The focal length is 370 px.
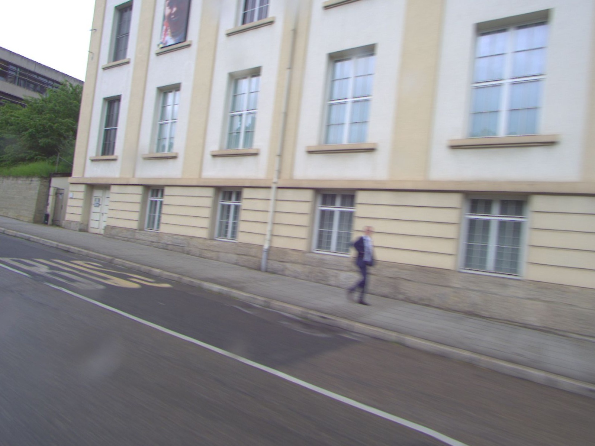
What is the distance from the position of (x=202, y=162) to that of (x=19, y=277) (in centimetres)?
854

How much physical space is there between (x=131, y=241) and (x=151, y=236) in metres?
1.41

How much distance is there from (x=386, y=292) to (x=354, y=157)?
402 cm

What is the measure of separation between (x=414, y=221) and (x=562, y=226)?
3326 millimetres

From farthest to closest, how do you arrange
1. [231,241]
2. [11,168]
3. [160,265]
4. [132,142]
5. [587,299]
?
[11,168] → [132,142] → [231,241] → [160,265] → [587,299]

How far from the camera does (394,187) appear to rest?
1020cm

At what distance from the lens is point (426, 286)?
943 cm

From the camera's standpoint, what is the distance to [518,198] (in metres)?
8.86

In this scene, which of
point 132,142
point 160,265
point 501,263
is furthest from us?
point 132,142

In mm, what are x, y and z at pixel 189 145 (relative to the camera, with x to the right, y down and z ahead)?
(-4470, -3058, 15458)

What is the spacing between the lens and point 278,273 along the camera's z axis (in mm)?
12113

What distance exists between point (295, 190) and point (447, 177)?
4782 millimetres

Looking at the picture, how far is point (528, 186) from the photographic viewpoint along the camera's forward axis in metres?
8.42

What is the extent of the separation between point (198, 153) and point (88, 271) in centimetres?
711

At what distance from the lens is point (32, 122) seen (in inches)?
1089

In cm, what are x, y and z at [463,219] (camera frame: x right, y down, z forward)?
(432, -10, 941)

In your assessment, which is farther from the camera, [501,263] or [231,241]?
[231,241]

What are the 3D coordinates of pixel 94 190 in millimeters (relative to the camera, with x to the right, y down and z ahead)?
(-10701, -1623, 19851)

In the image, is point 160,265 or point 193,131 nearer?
point 160,265

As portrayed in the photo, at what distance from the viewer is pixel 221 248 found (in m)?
13.7

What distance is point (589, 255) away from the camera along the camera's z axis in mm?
7697

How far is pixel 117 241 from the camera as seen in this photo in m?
17.0

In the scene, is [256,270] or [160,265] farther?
[256,270]
